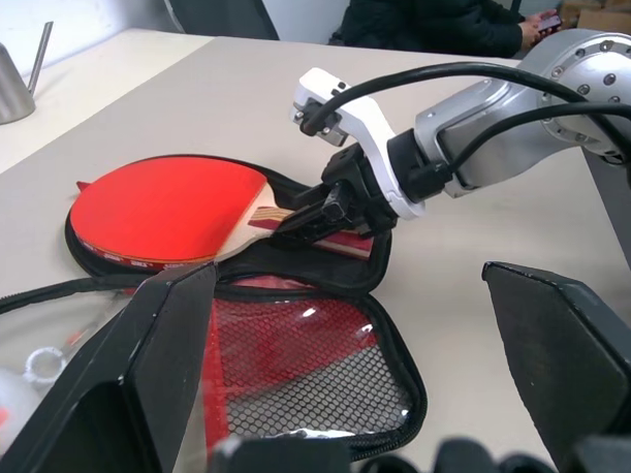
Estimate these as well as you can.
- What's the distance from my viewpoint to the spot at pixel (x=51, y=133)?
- Roughly 0.514 m
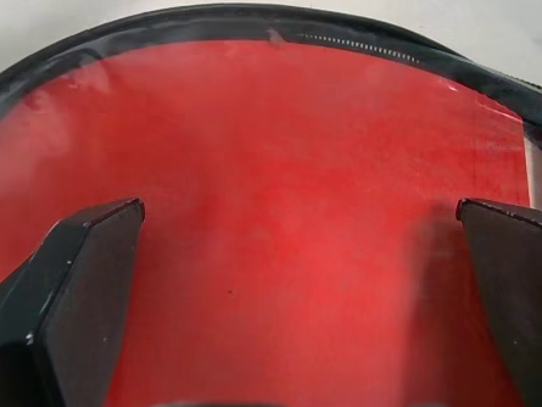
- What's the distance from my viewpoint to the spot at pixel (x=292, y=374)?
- Roughly 0.093 m
